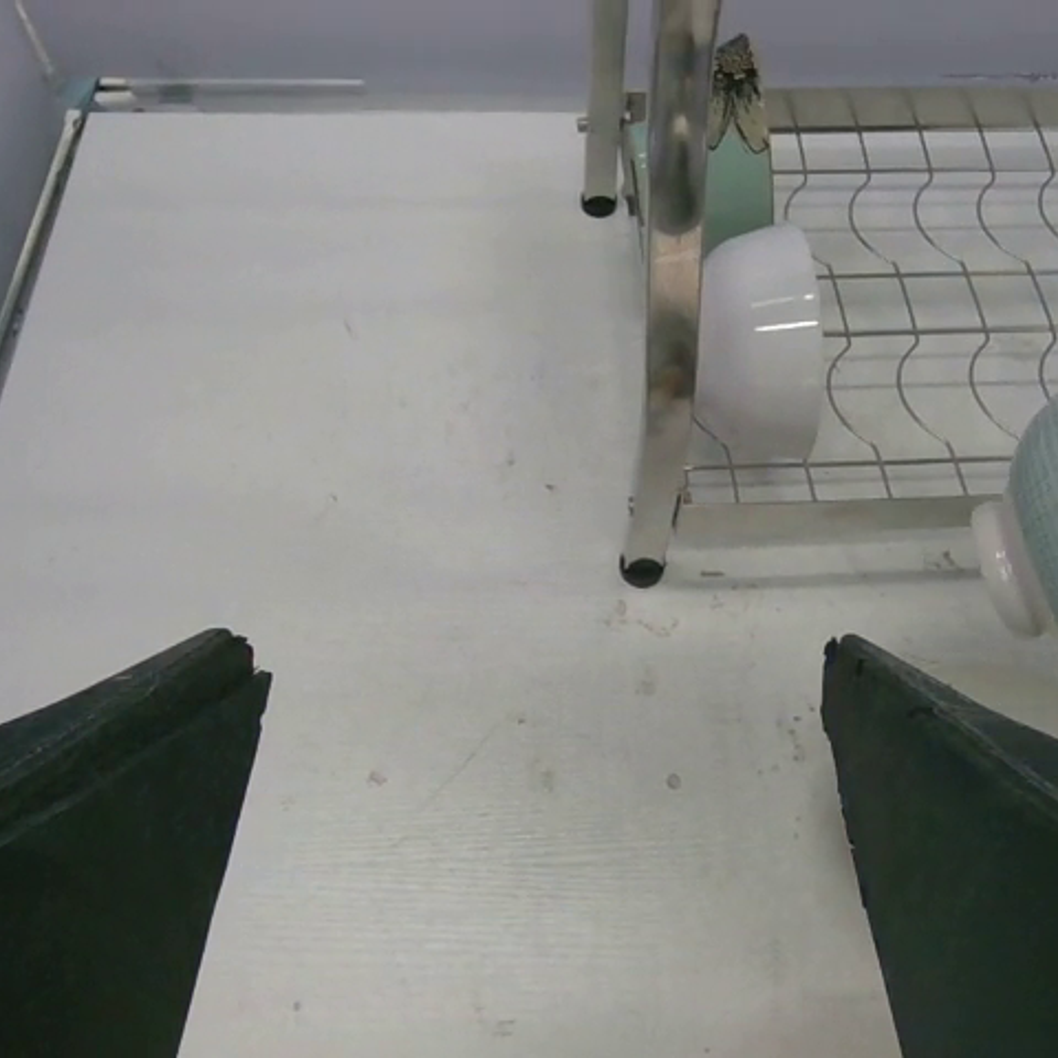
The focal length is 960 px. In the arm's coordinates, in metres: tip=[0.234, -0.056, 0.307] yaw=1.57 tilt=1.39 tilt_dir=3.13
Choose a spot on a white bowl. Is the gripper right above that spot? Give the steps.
White bowl: pixel (757, 329)
Spot straight below the gripper: (533, 917)
Offset right in the image ≈ 0.090 m
Offset up in the image ≈ 0.218 m
Image right, in the arm's axes = (cos(yaw), sin(yaw)) = (cos(1.57), sin(1.57)) = (0.001, 1.000)
Image up, in the arm's axes = (-sin(yaw), cos(yaw)) = (-1.000, 0.001)
Move = offset right × image right + offset up × image up = 0.090 × (0.001, 1.000) + 0.218 × (-1.000, 0.001) = (-0.218, 0.090) m
Target = tip + move = (0.234, -0.056) + (-0.218, 0.090) = (0.016, 0.034) m
Distance to move = √((-0.218)² + 0.090²) = 0.236 m
Lined up (within 0.02 m)? 0.236 ≥ 0.02, so no
